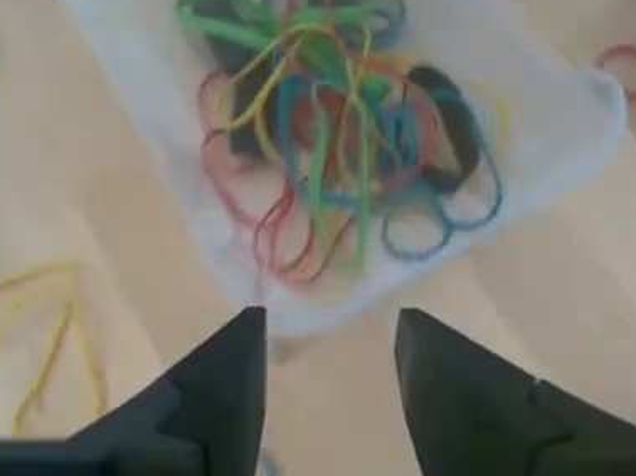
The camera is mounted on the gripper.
Q1. How far forward must the end effector still travel before its fingertips come level with the bin at pixel [551, 135]?
A. 10.9 cm
B. 15.3 cm
A1. B

Q2. In the gripper frame, how far must I translate up or down so I'm aligned with the bin at pixel [551, 135]?
A2. 1.9 cm up

Q3. Where is the bin at pixel [551, 135] left-right relative to the gripper fingers, and how far?
A. 11.0 cm to the left
B. 11.0 cm to the right
A3. B

